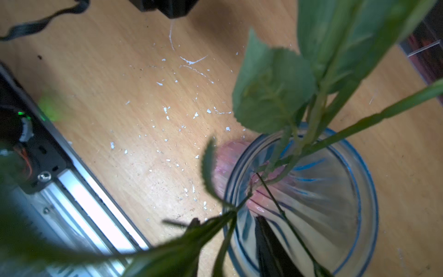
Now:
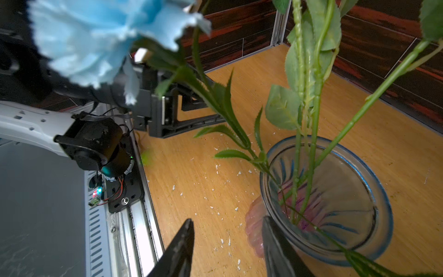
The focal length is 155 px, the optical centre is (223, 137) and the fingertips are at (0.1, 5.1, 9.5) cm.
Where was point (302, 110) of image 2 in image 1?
[310, 102]
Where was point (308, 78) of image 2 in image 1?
[350, 29]
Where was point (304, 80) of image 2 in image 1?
[340, 36]
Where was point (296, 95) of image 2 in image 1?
[307, 67]
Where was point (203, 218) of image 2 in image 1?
[160, 173]
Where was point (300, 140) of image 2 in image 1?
[288, 138]
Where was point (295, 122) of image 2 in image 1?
[290, 118]
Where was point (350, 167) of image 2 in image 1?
[342, 161]
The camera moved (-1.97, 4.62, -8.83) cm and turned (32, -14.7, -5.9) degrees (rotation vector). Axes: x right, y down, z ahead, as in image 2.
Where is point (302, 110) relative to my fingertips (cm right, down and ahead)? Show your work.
Match in image 1: (310, 102)
Lens distortion: small
Corrected for the turn = (310, 102) rotated by (-32, 14.7, 5.9) degrees = (380, 208)
Parallax in y = 208 − 110 = 98 px
Pixels from centre = 208 − 137 = 71 px
Depth = (focal length × move down − pixels from centre × move ahead) ÷ parallax = (155 × 4.62 − 71 × (-8.83)) ÷ 98 = (716.1 − (-626.93)) ÷ 98 = 1343.03 ÷ 98 = 13.7 cm
Right of the camera ≈ 6.9 cm
Down from the camera ≈ -2.2 cm
From the fingertips = (right, down, depth) − fingertips = (6.9, -2.2, 13.7) − (0.1, 5.1, 9.5) = (6.8, -7.3, 4.2) cm
Would closing now pinch that exact spot? no
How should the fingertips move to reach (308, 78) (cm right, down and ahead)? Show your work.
Match in image 1: (350, 29)
Lens distortion: small
Corrected for the turn = (350, 29) rotated by (-32, 14.7, 5.9) degrees = (405, 132)
Parallax in x = 405 − 308 = 97 px
Pixels from centre = 405 − 223 = 182 px
Depth = (focal length × move right − pixels from centre × move ahead) ÷ parallax = (155 × (-1.97) − 182 × (-8.83)) ÷ 97 = (-305.35 − (-1607.06)) ÷ 97 = 1301.71 ÷ 97 = 13.4 cm
Right of the camera ≈ 7.3 cm
Down from the camera ≈ -4.7 cm
From the fingertips = (right, down, depth) − fingertips = (7.3, -4.7, 13.4) − (0.1, 5.1, 9.5) = (7.2, -9.8, 3.9) cm
Would closing now pinch that exact spot? no
